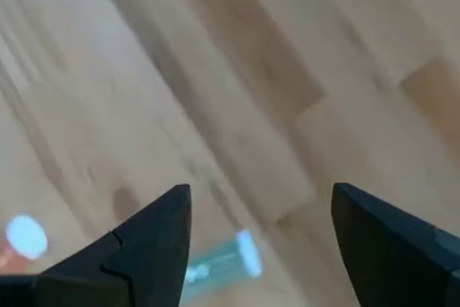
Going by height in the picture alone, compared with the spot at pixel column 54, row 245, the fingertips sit higher.
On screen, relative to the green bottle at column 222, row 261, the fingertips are higher.
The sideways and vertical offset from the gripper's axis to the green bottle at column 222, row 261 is 1.7 cm to the left and 10.2 cm down.
